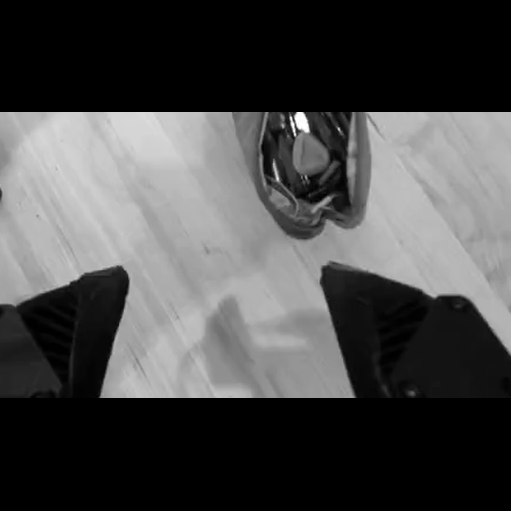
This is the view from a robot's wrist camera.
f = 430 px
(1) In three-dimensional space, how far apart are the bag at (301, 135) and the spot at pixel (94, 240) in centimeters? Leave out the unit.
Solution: 24.4
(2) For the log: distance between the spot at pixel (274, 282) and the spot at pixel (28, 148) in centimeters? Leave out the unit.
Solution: 31.7
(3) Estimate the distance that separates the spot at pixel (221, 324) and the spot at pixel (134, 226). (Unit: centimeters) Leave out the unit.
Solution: 14.0
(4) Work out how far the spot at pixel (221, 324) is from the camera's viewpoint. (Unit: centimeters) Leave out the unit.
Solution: 43.8
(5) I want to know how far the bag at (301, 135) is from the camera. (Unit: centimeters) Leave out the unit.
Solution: 39.9
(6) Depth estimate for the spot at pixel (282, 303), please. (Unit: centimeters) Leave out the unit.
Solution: 43.4
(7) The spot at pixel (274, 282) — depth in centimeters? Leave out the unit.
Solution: 43.5
